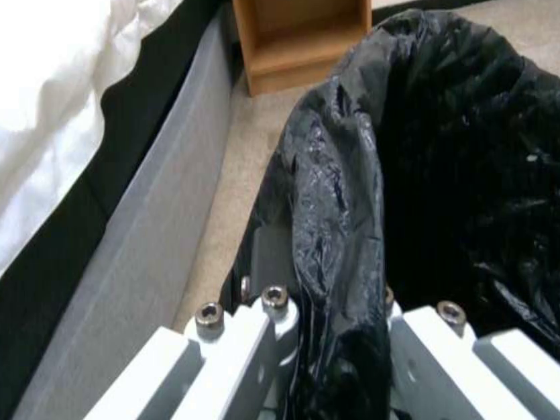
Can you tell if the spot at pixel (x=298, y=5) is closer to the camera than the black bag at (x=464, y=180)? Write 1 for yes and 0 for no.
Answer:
0
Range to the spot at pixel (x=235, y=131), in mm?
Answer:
The depth is 974 mm.
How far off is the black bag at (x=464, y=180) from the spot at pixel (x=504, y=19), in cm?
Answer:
Best guess: 118.9 cm.
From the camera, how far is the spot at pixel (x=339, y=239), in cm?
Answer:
Looks like 10.2 cm.
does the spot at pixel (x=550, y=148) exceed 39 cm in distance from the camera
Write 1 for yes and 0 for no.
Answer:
0
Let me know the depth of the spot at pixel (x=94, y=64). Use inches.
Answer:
The spot at pixel (x=94, y=64) sits about 14.3 in away.
